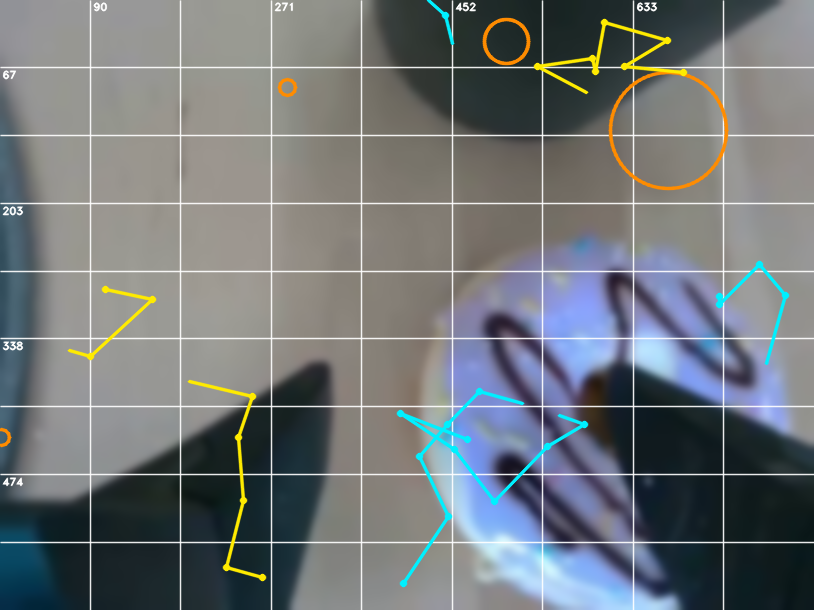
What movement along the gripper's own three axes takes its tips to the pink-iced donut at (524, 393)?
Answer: right 1.3 centimetres, then up 0.0 centimetres, then forward 0.2 centimetres
